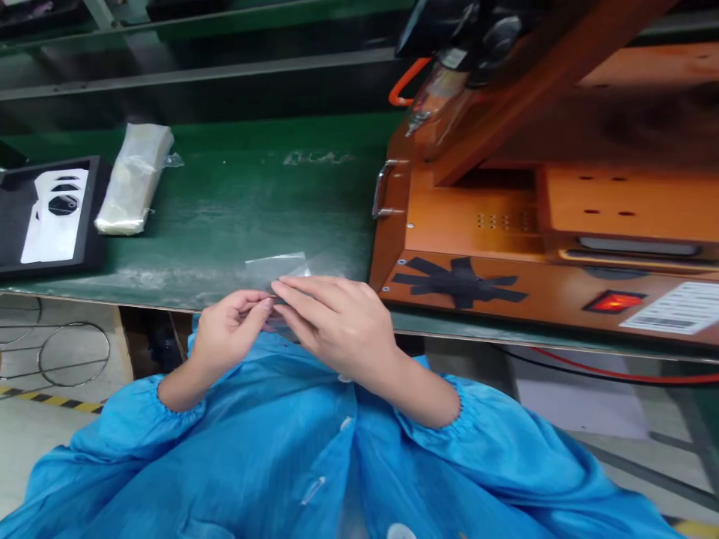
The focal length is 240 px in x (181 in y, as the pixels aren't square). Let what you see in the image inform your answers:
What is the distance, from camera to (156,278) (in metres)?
0.28

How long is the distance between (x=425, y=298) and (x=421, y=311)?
0.282 ft

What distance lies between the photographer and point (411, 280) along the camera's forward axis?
0.31 meters

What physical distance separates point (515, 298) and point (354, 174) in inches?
11.86

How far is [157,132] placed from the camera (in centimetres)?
33.6

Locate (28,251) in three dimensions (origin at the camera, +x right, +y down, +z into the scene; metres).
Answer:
(-0.516, -0.042, 0.209)

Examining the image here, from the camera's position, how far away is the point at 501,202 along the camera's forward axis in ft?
1.08

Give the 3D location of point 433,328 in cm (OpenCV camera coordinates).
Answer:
(8.2, 10.1, 38.0)

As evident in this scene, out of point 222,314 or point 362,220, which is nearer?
point 222,314

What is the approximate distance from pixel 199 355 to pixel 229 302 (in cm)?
7.8

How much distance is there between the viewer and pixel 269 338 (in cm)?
41.7

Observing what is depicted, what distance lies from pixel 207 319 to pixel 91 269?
29.1 centimetres

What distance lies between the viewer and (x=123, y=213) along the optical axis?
262 millimetres

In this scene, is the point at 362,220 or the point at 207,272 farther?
the point at 362,220

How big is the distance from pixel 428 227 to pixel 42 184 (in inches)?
23.54

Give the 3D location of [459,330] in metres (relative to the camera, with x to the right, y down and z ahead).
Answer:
(0.111, 0.102, 0.390)

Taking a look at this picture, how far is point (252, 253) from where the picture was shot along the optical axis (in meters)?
0.34

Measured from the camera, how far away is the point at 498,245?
0.31 metres

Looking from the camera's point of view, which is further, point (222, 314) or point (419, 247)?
point (419, 247)

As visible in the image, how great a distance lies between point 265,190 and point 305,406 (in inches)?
16.32

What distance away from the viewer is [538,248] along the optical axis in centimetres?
31.6
